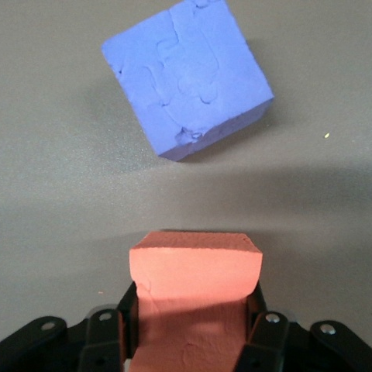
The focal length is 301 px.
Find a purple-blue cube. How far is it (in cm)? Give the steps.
Location: (187, 75)
Edge pixels: (132, 106), (247, 46)
Size in pixels = sqrt((247 - 132)^2 + (106 - 46)^2) = 130 px
Actual size: about 5.9 cm
Distance from the camera = focal length * actual size / size in pixels = 301 * 5.9 / 130 = 13.7 cm
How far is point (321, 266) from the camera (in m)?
0.199
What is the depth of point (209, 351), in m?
0.135
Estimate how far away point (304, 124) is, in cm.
19.4
